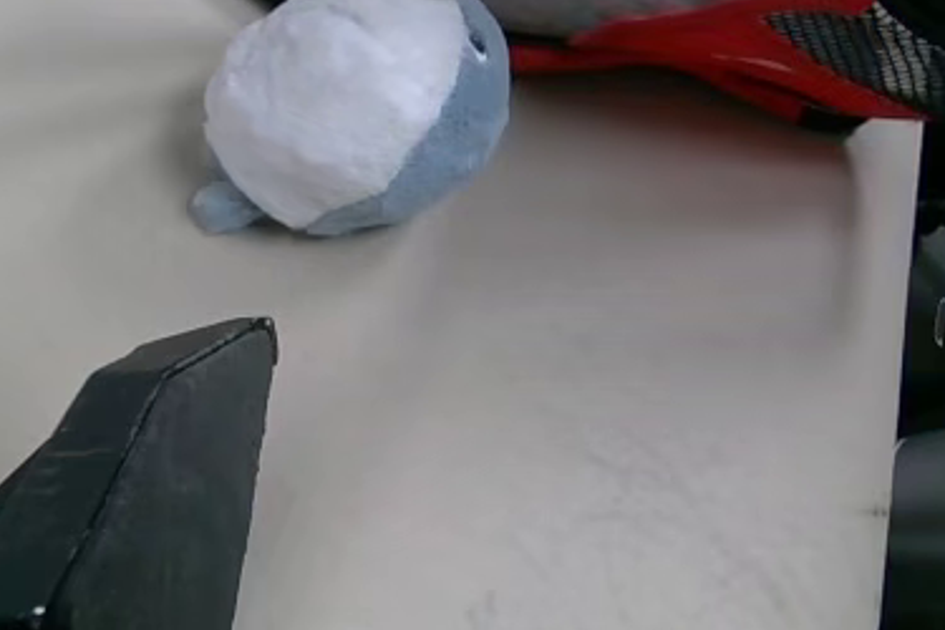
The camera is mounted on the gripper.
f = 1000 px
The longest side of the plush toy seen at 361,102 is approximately 9 cm.
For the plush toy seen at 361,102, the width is 6 cm.
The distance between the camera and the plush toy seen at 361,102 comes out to 22 cm.
